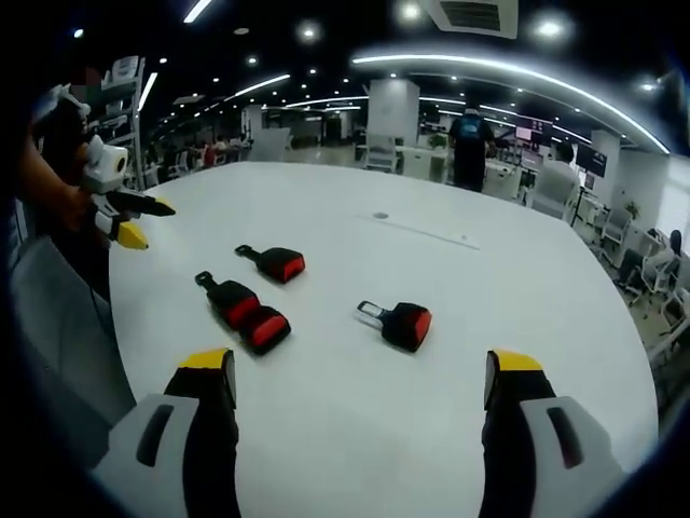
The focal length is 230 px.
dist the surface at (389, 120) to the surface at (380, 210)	505.7 centimetres
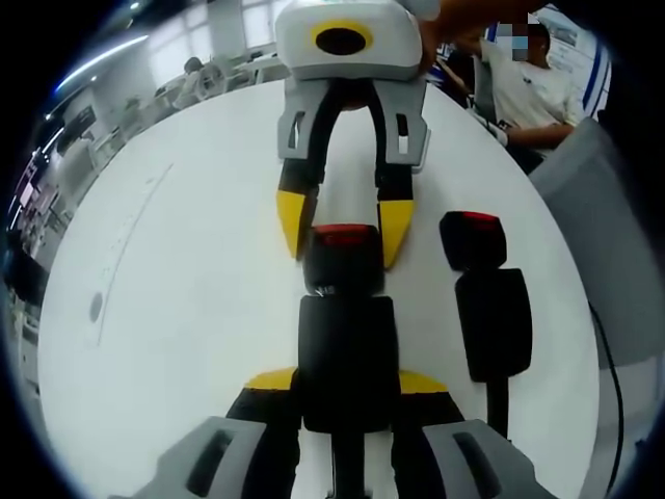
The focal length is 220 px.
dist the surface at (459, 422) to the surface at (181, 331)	18.1 centimetres
